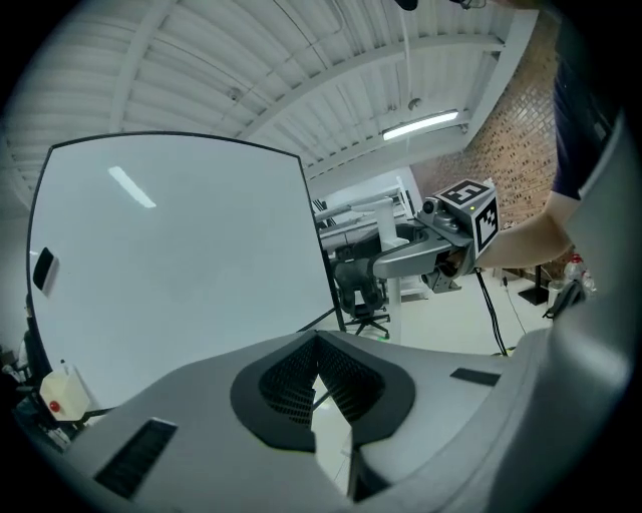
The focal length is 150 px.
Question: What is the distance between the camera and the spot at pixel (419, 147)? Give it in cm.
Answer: 235.0 centimeters.

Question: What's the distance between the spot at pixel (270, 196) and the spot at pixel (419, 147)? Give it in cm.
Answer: 341.1 centimeters.

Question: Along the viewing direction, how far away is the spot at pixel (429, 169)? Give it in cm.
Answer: 436.6 centimeters.

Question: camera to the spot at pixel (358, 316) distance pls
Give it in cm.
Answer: 162.2 centimeters.

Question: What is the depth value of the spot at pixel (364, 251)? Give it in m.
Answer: 0.208 meters.

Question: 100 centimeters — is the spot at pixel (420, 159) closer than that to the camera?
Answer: No.

